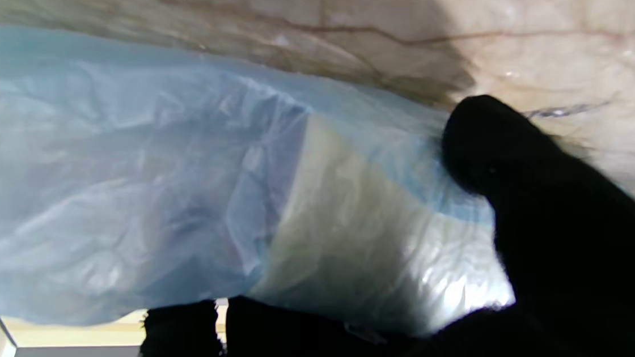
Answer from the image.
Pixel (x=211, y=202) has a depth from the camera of eight centimetres.
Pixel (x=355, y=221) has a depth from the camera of eight centimetres.
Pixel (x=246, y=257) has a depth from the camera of eight centimetres.
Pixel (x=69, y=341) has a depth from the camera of twenty-seven centimetres.
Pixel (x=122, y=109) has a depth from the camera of seven centimetres.
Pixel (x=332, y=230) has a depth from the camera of eight centimetres.
